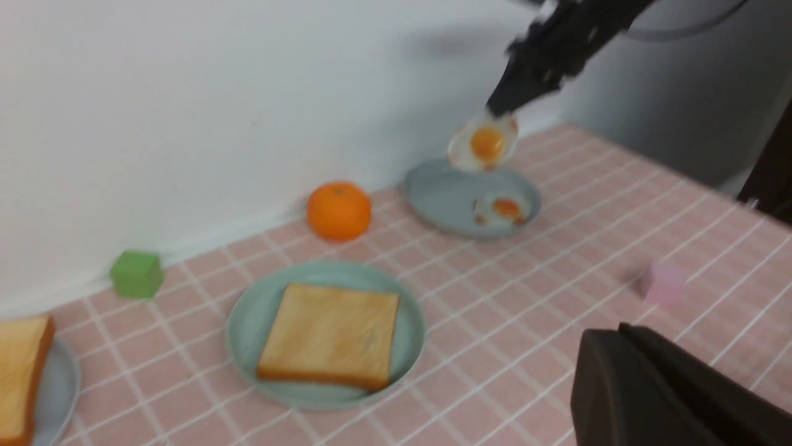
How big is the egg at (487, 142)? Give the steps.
Actual span ~ 6.9 cm
Endpoints: (452, 139), (514, 145)
Span in the image = sqrt((514 - 452)**2 + (145 - 139)**2) = 62 px
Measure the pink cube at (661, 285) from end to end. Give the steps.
Actual span ~ 4.9 cm
Endpoints: (658, 304), (666, 264)
Span in the image = sqrt((666 - 658)**2 + (304 - 264)**2) = 41 px
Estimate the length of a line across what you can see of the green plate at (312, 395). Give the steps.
Actual span ~ 19.2 cm
Endpoints: (226, 335), (425, 335)
Span in the image = 425 - 226 = 199 px
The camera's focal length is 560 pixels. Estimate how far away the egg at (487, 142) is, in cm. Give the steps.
Depth = focal length * actual span / span in the image = 560 * 6.9 / 62 = 62.3 cm
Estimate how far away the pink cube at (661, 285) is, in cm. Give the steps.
Depth = focal length * actual span / span in the image = 560 * 4.9 / 41 = 66.9 cm
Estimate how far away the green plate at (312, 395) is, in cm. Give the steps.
Depth = focal length * actual span / span in the image = 560 * 19.2 / 199 = 54.0 cm
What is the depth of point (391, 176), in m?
0.800
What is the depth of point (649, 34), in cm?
101.1
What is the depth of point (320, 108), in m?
0.653
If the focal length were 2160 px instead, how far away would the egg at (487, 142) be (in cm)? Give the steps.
Depth = focal length * actual span / span in the image = 2160 * 6.9 / 62 = 240.4 cm
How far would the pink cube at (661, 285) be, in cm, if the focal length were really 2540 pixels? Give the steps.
Depth = focal length * actual span / span in the image = 2540 * 4.9 / 41 = 303.6 cm
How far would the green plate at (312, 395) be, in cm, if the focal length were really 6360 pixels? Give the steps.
Depth = focal length * actual span / span in the image = 6360 * 19.2 / 199 = 613.6 cm
